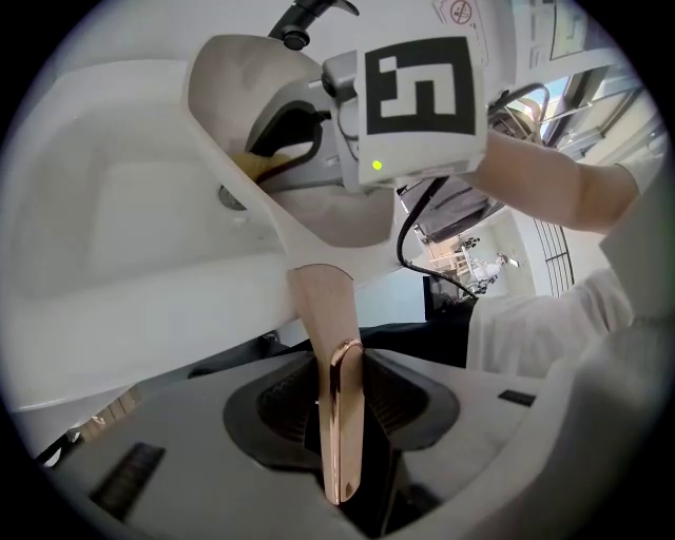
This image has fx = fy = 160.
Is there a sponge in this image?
yes
